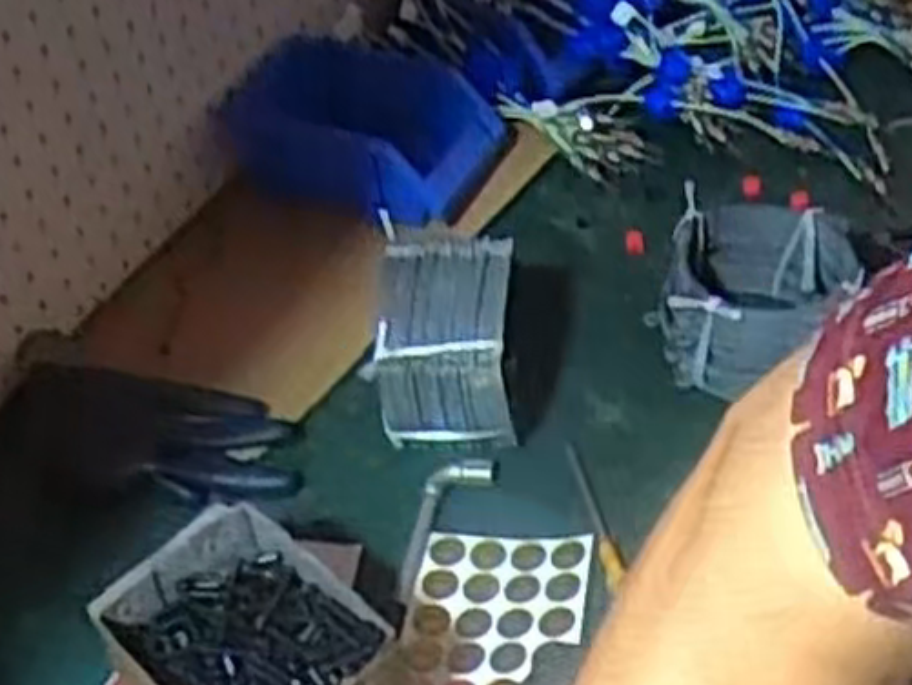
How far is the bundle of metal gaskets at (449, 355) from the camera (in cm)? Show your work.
Edges: (438, 237), (438, 443)
Real size ~ 12.8 cm
Apparent size = 443 - 237 = 206 px
Focal length ~ 1370 px
Distance from the camera = focal length * real size / apparent size = 1370 * 12.8 / 206 = 85.1 cm
